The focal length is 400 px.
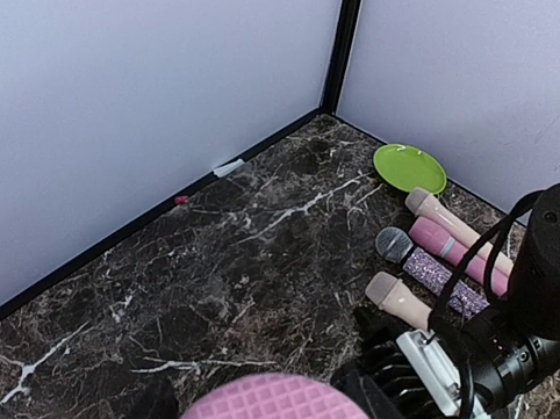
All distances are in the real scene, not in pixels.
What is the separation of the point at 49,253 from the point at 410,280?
0.518 meters

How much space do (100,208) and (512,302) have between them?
0.510 meters

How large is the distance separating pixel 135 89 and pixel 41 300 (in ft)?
1.003

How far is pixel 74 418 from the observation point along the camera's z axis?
0.361 m

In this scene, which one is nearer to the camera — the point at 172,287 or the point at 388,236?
the point at 172,287

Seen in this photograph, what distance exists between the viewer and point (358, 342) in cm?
48.8

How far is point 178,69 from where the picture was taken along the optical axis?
1.662 ft

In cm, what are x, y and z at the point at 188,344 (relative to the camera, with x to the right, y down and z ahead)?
(-10.8, 16.4, 45.6)

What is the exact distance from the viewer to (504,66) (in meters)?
0.633

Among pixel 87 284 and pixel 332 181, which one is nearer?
pixel 87 284

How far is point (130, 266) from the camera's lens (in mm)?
520

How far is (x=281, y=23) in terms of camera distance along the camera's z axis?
0.632 m

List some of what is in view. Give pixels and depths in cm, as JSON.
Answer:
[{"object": "green plate", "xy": [409, 166], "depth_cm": 75.9}]

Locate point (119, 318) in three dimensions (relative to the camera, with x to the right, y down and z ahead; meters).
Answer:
(-0.200, 0.140, 0.461)

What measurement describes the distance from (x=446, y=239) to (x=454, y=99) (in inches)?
12.65

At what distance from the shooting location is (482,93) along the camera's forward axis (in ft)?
2.259

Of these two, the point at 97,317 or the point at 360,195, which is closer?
the point at 97,317

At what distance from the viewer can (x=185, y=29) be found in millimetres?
477
